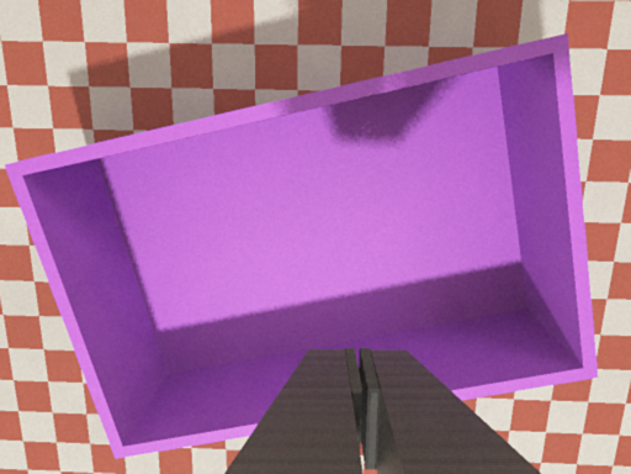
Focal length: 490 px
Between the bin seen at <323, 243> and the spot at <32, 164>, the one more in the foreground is the spot at <32, 164>.
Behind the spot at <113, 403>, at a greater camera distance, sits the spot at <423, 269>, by 2.9 cm.
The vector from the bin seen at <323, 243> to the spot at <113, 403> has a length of 9.5 cm.
